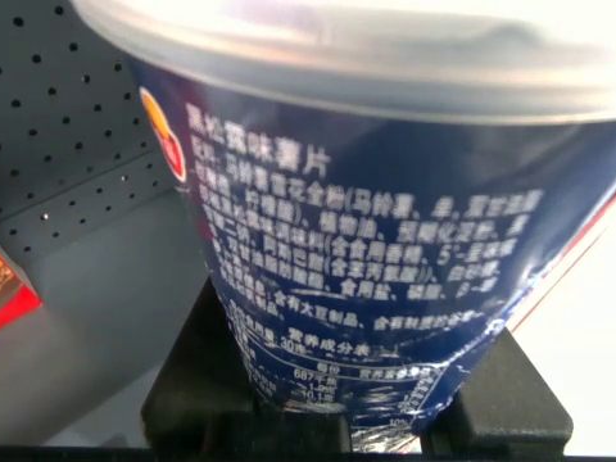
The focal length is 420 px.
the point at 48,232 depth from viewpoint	12.9 inches
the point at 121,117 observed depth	12.4 inches
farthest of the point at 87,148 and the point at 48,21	the point at 87,148
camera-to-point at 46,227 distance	12.7 inches
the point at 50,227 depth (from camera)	12.8 inches
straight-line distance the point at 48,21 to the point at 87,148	3.7 inches
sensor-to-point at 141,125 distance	13.1 inches
